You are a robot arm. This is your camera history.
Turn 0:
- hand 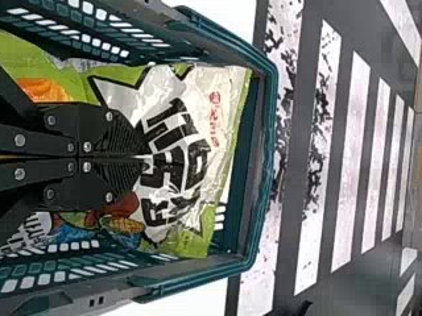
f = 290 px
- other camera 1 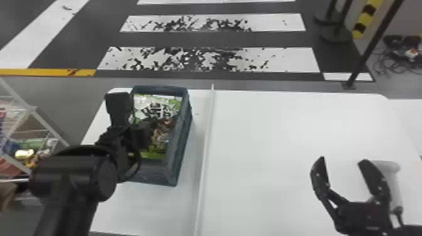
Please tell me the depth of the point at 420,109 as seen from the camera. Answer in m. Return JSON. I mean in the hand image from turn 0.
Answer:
{"estimate_m": 5.0}
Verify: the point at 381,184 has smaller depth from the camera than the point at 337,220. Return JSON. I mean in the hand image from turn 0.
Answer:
{"estimate": false}
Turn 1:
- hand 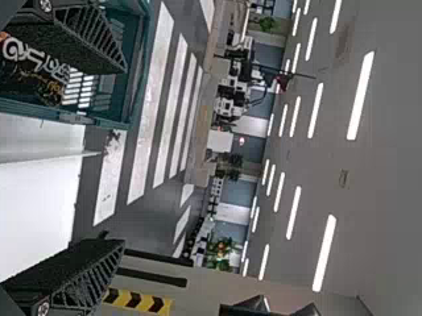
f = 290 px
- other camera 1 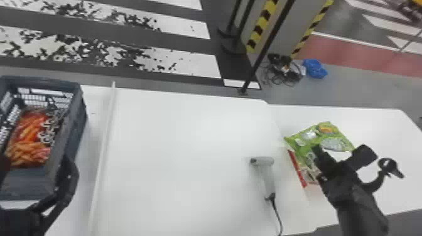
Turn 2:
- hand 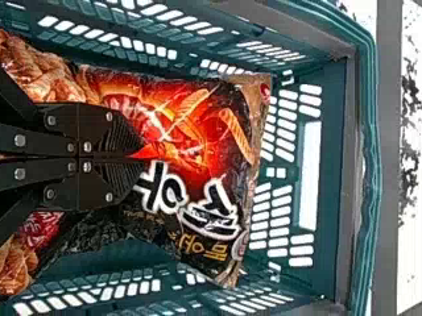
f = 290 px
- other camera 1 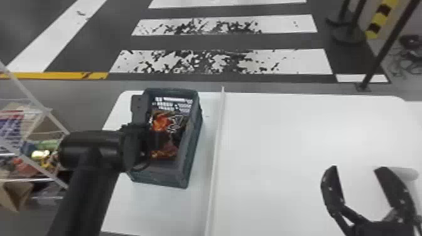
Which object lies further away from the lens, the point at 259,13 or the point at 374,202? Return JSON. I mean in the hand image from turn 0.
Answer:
{"estimate": "point at 374,202"}
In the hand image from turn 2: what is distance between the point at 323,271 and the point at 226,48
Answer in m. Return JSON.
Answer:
{"estimate_m": 0.2}
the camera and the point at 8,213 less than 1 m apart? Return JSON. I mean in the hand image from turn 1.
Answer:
{"estimate": true}
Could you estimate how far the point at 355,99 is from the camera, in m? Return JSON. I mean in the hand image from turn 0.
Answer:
{"estimate_m": 2.9}
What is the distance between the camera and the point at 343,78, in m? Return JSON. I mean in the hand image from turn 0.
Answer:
{"estimate_m": 2.6}
